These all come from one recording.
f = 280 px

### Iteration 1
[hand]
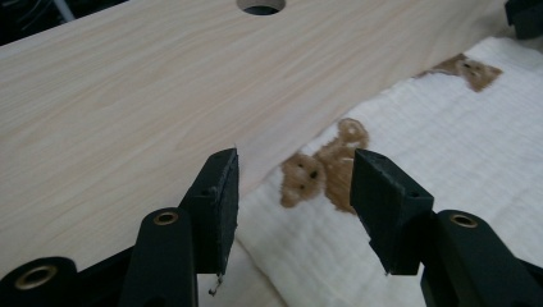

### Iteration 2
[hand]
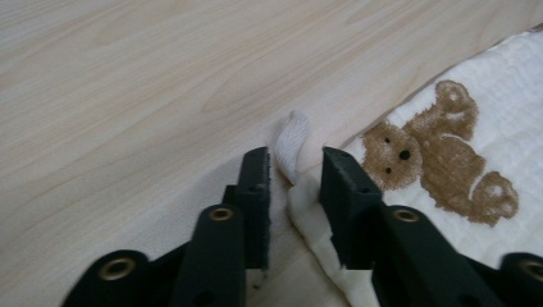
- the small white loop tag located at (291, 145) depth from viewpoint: 12.1 cm.
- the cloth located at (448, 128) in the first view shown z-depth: 19.6 cm.
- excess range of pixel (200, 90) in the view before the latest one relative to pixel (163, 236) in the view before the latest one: 14.6 cm.
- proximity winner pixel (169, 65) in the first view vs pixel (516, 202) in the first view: Pixel (516, 202) in the first view.
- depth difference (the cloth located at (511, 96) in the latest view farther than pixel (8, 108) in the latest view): 2.1 cm.
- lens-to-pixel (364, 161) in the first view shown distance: 9.3 cm.
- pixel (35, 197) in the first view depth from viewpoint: 15.7 cm.
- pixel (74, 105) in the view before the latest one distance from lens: 19.5 cm.
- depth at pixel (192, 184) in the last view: 11.2 cm.
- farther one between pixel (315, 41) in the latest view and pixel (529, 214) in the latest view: Pixel (315, 41) in the latest view.
